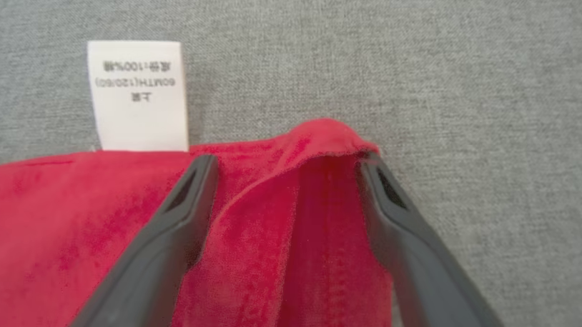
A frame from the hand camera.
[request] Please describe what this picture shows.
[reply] Two dark gripper fingers are positioned around a fold of red fabric with a white printed label, which lies on a grey textured surface.
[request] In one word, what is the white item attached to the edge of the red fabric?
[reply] Label
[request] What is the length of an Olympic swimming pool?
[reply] 50 metres
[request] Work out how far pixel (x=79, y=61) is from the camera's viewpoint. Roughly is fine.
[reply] Estimated at 0.14 metres.
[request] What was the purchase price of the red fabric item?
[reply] The price cannot be determined from the photo.
